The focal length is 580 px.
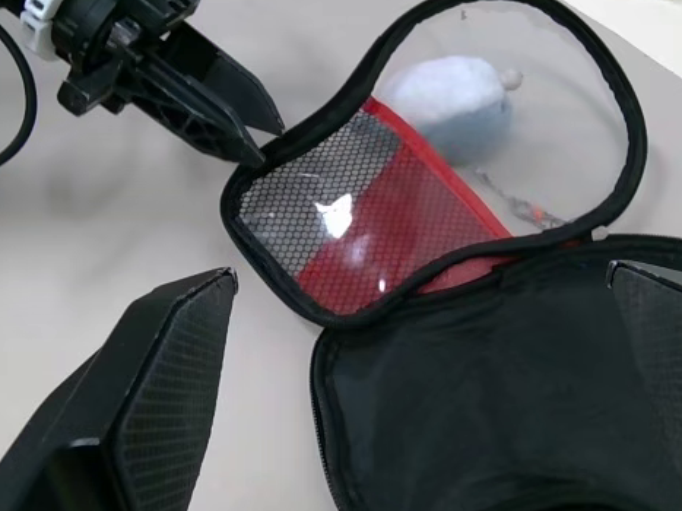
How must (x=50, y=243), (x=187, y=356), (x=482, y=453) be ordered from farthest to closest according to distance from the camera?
(x=50, y=243)
(x=482, y=453)
(x=187, y=356)

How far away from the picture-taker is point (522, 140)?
364 millimetres

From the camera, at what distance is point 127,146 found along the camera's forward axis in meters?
0.352

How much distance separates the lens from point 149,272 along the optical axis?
0.297 meters

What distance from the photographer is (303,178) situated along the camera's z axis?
0.308m

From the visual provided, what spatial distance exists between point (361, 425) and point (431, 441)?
28mm

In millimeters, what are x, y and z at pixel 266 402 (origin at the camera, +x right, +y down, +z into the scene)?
(-32, 64, 253)

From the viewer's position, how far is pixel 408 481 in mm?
215

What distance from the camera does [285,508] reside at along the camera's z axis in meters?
0.223

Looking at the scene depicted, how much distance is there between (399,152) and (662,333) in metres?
0.236

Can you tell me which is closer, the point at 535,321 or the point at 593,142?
the point at 535,321

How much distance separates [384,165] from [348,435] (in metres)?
0.145

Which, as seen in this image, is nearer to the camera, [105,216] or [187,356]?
[187,356]

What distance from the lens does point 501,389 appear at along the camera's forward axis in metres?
0.237

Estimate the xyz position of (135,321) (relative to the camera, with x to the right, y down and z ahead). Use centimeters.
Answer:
(-2.7, 0.9, 7.7)

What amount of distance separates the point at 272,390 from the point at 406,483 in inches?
2.89

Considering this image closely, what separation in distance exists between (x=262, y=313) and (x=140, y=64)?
128mm

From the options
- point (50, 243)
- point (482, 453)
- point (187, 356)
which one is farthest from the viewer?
point (50, 243)

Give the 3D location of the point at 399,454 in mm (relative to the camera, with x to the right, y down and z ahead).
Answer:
(23, 77, 223)

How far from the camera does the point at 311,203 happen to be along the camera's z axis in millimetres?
301

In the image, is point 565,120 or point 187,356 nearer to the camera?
point 187,356

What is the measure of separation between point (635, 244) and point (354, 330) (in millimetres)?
152

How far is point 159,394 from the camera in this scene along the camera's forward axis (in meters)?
0.071
